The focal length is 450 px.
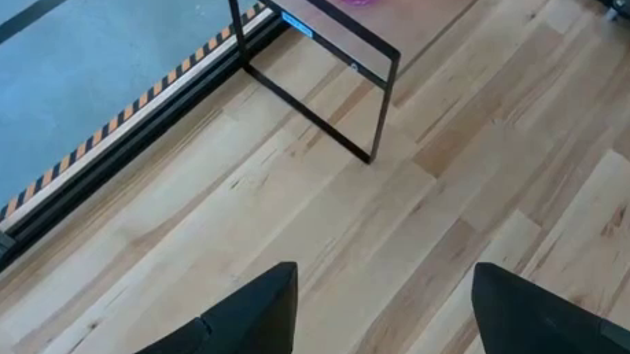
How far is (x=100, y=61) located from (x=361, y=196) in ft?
4.865

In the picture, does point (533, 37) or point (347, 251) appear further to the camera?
point (533, 37)

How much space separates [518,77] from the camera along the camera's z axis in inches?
21.96

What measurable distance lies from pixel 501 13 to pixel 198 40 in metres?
1.313

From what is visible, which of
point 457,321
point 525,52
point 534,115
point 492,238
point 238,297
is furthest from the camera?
point 525,52

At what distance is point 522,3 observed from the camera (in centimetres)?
61.0

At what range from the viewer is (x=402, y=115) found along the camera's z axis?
53.7 cm

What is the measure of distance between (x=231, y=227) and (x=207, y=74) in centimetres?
19.2

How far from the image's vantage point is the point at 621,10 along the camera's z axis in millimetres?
577

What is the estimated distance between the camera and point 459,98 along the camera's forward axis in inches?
21.53

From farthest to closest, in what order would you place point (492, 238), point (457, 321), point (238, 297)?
point (492, 238) > point (457, 321) > point (238, 297)

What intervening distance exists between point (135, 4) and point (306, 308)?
1674 mm

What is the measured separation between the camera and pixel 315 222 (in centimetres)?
48.3

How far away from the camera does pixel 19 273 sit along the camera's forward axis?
0.468 metres

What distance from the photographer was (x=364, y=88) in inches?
21.87

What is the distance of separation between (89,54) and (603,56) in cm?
164.1

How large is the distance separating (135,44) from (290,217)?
1450 mm

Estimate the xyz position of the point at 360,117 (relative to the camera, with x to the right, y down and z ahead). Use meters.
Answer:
(0.055, -0.071, 0.538)

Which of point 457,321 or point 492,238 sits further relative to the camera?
point 492,238

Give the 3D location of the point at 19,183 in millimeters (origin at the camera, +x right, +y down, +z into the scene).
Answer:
(-924, 23, 1468)

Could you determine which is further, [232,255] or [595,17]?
[595,17]

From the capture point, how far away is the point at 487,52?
22.63 inches

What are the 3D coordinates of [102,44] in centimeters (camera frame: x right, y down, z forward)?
(-76.1, -47.3, 169.2)
